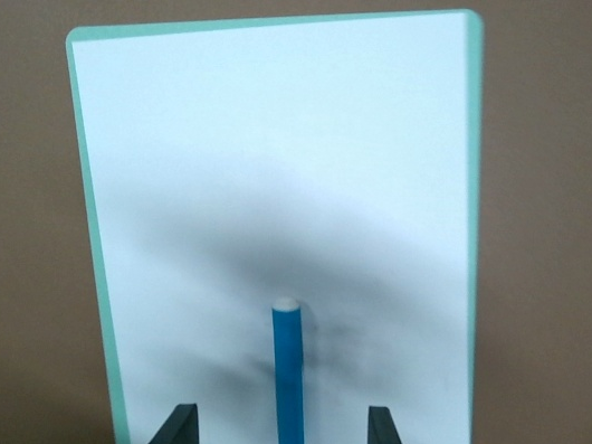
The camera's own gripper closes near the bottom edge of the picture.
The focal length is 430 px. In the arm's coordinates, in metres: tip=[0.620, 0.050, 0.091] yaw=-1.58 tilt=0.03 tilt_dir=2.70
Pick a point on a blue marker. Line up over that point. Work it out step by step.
Blue marker: pixel (287, 389)
Spot straight below the gripper: (295, 354)
Error right in the image ≈ -0.005 m
Error up in the image ≈ -0.021 m
Image right, in the arm's axes = (cos(yaw), sin(yaw)) = (cos(-1.58), sin(-1.58)) = (-0.009, -1.000)
Image up, in the arm's axes = (-sin(yaw), cos(yaw)) = (1.000, -0.009)
Move = error right × image right + error up × image up = -0.005 × (-0.009, -1.000) + (-0.021) × (1.000, -0.009) = (-0.021, 0.005) m
New position = tip + move = (0.620, 0.050) + (-0.021, 0.005) = (0.599, 0.055) m
Length of the move = √((-0.021)² + 0.005²) = 0.022 m
Lined up to begin with (within 0.02 m)? 0.022 ≥ 0.02, so no
